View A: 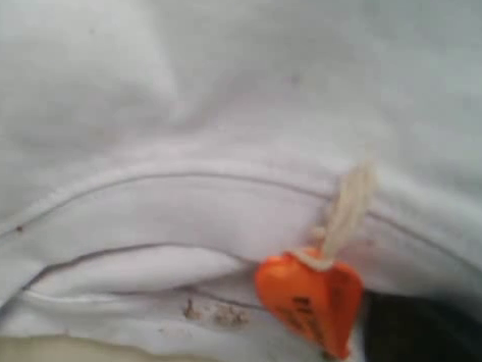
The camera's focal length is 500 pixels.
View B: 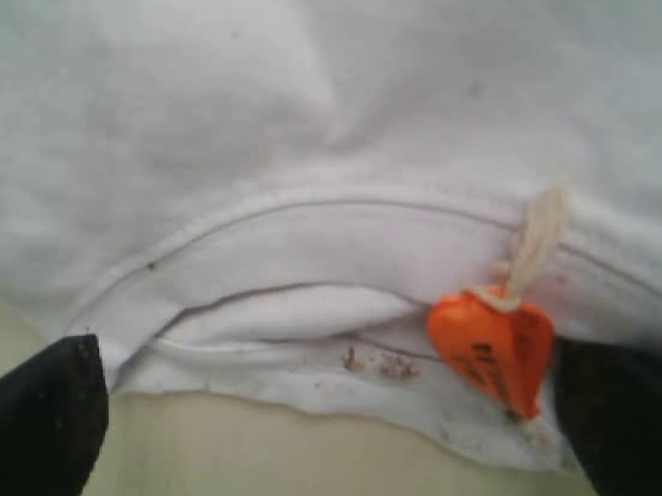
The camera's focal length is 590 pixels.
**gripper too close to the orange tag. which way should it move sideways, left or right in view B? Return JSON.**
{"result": "left"}

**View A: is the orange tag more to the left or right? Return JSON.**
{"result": "right"}

